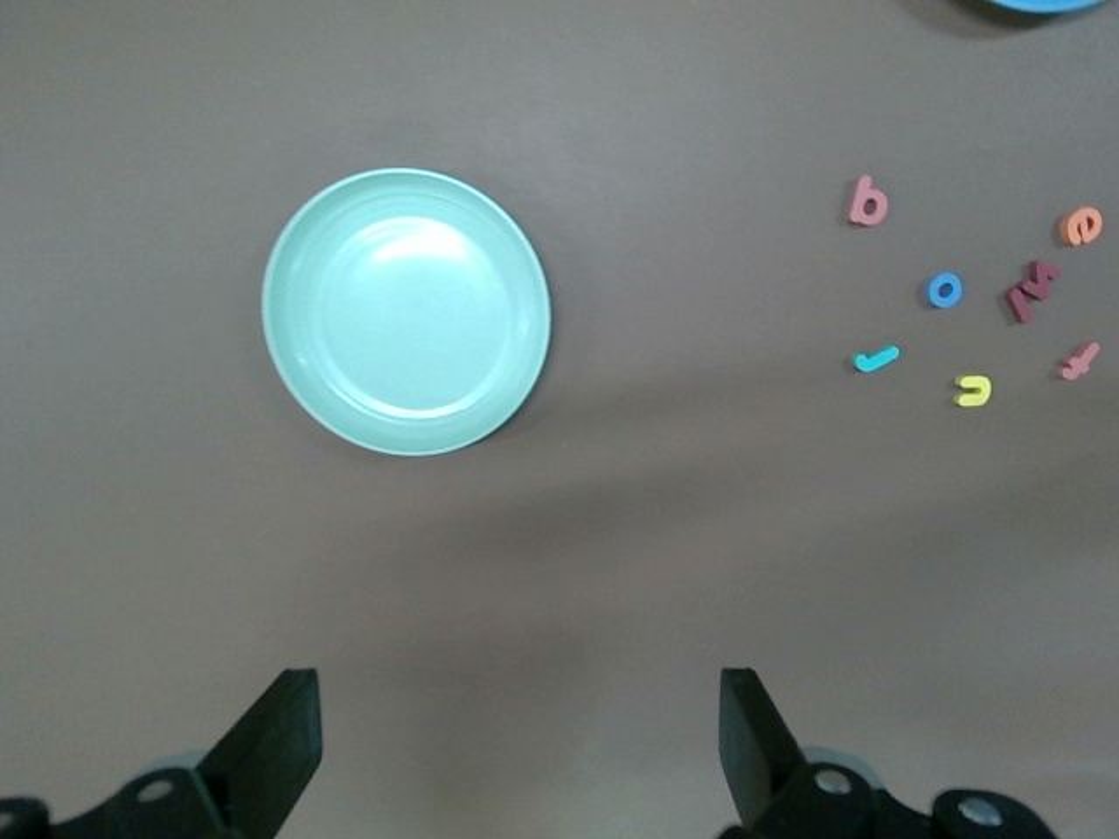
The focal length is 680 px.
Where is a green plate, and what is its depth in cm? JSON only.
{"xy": [406, 306], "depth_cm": 48.8}
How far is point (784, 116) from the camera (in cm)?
47.2
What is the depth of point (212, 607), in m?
0.539
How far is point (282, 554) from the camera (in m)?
0.531
